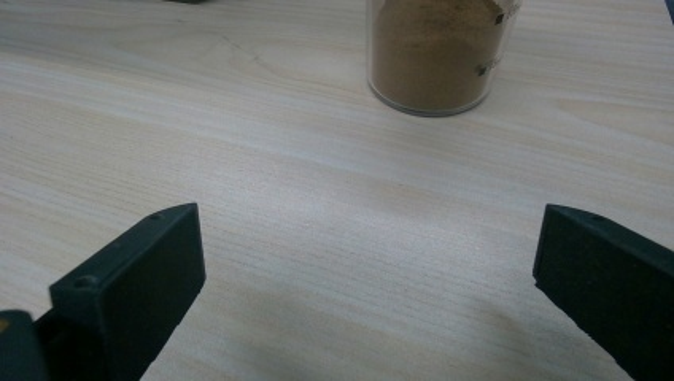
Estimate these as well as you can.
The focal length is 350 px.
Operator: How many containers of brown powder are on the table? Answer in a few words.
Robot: Just one container
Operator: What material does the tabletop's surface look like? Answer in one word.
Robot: Wood
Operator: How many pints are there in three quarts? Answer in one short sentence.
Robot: There are six pints in three quarts.
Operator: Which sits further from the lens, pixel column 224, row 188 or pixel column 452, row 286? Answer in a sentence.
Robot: Of pixel column 452, row 286 and pixel column 224, row 188, the one with the larger depth is pixel column 224, row 188.
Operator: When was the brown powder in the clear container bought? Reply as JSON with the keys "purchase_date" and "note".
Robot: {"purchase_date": null, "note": "The photo can't show when it was bought."}
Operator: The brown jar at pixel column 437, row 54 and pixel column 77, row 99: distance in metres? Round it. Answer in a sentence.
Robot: The distance from the brown jar at pixel column 437, row 54 to pixel column 77, row 99 is 0.26 metres.
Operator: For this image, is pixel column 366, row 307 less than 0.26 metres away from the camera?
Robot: yes
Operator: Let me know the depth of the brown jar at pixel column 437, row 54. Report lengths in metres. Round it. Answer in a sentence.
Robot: The depth of the brown jar at pixel column 437, row 54 is 0.19 metres.
